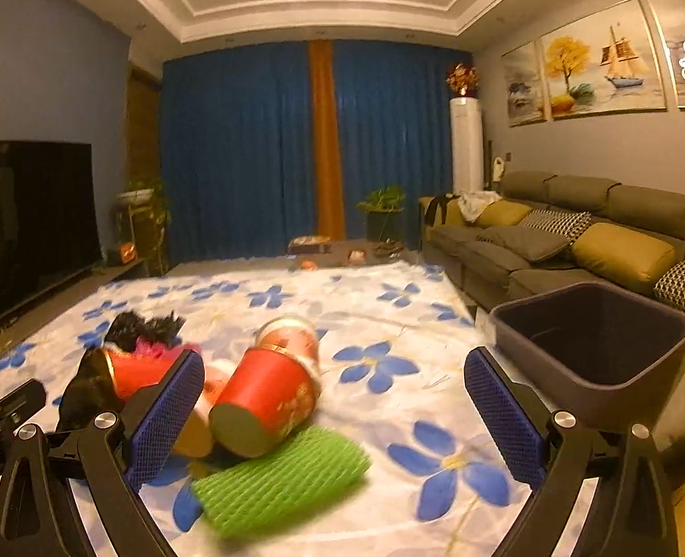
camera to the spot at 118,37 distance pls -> approx. 5.2 ft
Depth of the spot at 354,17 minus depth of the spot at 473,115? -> approx. -1.5 ft
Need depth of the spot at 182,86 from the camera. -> approx. 8.9 ft
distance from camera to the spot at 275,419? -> approx. 0.7 ft
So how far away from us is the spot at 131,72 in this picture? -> approx. 6.6 ft
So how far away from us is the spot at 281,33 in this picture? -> approx. 8.2 ft
